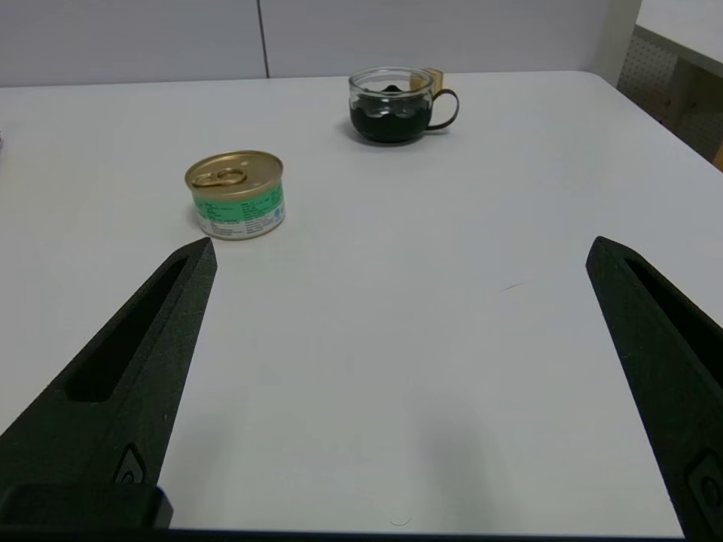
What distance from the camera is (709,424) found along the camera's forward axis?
77mm

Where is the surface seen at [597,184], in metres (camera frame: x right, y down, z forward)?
(0.187, -0.069, 0.387)

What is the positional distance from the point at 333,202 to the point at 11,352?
0.738ft

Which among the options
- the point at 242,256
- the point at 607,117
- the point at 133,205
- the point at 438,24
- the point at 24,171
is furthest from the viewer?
the point at 438,24

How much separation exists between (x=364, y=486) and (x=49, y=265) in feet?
0.843

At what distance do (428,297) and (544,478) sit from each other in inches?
4.64

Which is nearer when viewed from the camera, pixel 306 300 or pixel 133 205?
pixel 306 300

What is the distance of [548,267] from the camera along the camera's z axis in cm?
30.9

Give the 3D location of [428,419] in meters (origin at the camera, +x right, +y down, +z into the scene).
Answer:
(0.031, 0.069, 0.226)

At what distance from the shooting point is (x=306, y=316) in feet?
0.916

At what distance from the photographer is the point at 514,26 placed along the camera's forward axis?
573mm

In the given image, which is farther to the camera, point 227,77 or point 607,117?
point 227,77

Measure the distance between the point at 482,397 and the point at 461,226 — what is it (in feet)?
0.477

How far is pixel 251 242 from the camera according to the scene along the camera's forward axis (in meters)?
0.337

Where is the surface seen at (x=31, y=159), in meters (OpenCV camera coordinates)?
(-0.301, -0.101, 0.440)

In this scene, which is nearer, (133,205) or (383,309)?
(383,309)

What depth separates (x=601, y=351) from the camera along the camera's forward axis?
25.6cm

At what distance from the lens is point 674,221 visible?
34.8 cm

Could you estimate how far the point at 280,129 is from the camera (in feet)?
1.575

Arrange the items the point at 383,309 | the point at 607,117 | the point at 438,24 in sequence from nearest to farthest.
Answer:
the point at 383,309
the point at 607,117
the point at 438,24

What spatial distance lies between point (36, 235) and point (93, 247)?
0.051m

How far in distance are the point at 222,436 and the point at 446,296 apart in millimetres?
146

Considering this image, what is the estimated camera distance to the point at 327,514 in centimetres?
19.3
